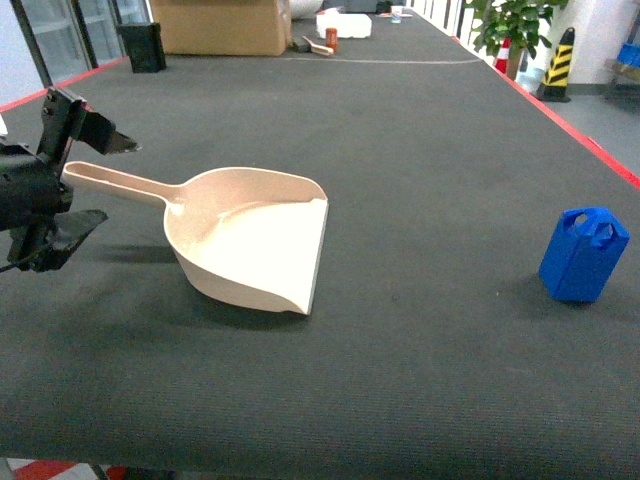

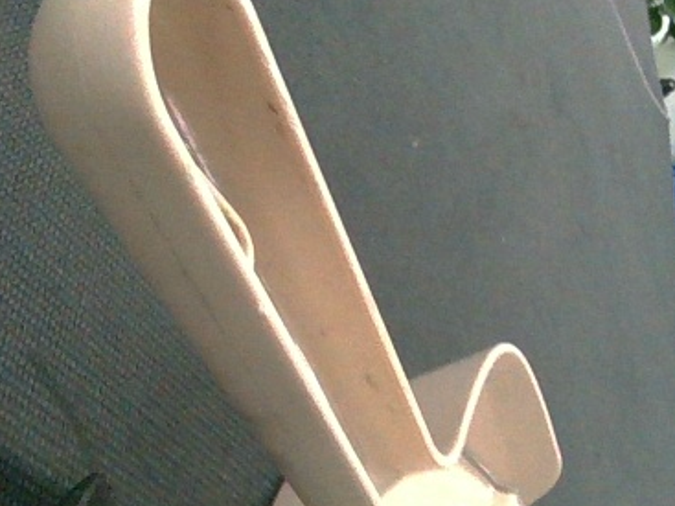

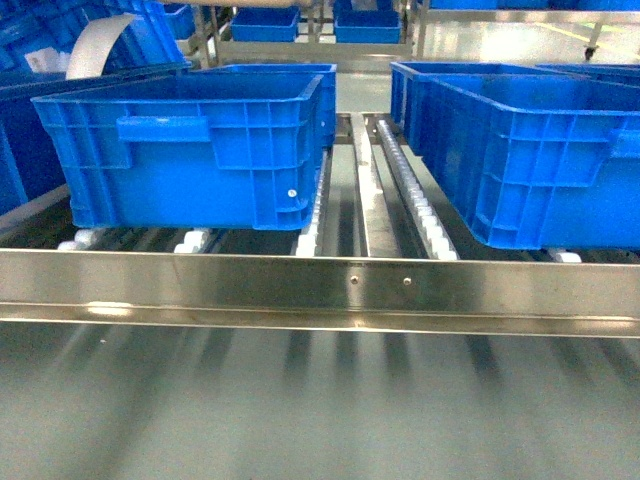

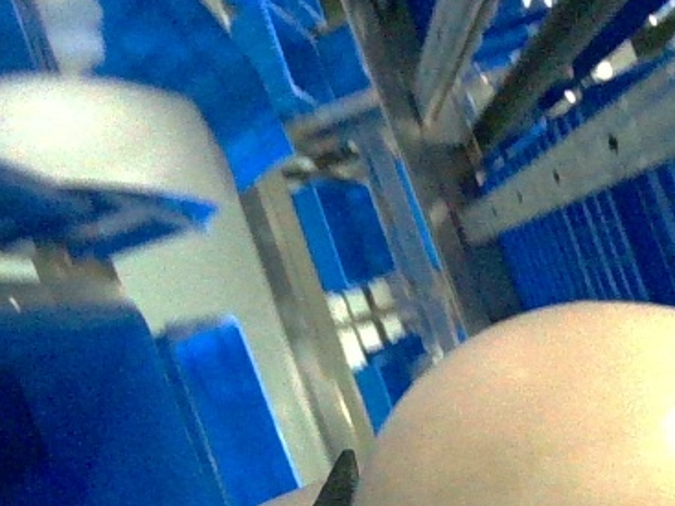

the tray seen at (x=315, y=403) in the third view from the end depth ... 10.2 cm.
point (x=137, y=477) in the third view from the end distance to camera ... 17.6 cm.
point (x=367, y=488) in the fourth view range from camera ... 8.2 cm.
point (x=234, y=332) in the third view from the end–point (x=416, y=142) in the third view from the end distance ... 28.5 cm.
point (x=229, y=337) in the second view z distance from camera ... 9.4 cm.
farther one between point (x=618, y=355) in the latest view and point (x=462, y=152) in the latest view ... Point (x=462, y=152) in the latest view.
